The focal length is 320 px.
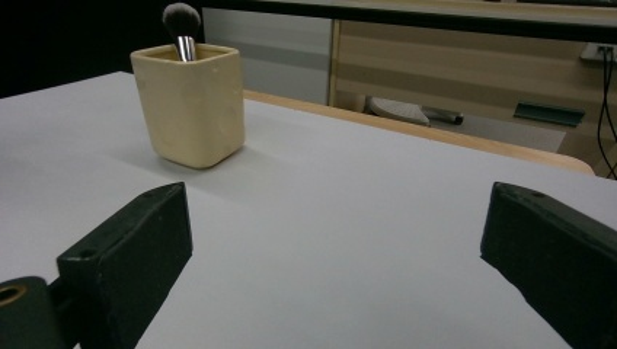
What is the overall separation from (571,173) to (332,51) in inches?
50.34

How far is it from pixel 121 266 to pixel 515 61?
1.449 metres

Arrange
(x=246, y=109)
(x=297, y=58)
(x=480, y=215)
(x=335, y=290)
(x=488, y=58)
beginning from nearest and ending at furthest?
(x=335, y=290)
(x=480, y=215)
(x=246, y=109)
(x=488, y=58)
(x=297, y=58)

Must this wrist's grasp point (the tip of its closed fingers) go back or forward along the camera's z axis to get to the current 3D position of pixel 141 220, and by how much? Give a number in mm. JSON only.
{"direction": "back", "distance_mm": 43}

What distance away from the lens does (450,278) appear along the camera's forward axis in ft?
0.715

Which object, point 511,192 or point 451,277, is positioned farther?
point 451,277

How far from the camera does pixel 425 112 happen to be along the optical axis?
6.609 feet

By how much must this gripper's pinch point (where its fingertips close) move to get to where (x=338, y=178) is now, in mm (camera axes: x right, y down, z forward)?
(22, -2, 211)

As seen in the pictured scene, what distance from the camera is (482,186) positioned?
0.318 metres

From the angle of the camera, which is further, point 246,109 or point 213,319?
point 246,109

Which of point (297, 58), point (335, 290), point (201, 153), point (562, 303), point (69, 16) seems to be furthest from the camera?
point (297, 58)

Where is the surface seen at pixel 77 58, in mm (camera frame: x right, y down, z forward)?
(-651, -326, 888)

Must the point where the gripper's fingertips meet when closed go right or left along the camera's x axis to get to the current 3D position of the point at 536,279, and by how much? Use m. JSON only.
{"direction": "right", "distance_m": 0.047}

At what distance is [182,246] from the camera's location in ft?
0.285

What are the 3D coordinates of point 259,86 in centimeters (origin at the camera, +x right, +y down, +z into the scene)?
(-26.2, -47.8, 172.4)

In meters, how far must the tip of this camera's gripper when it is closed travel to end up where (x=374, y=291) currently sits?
0.123

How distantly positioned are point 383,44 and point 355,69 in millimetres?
167

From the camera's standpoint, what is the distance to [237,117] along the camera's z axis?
1.099 feet

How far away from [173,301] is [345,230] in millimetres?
134

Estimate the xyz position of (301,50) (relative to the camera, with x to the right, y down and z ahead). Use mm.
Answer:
(-29, -594, 1513)

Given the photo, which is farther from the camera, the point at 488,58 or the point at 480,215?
the point at 488,58

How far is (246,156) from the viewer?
0.357 metres

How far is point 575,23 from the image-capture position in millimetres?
841

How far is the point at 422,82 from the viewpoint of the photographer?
4.510 ft

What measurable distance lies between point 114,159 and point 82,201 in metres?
0.076

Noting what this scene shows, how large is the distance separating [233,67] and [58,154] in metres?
0.221

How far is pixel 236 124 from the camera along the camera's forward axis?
13.27 inches
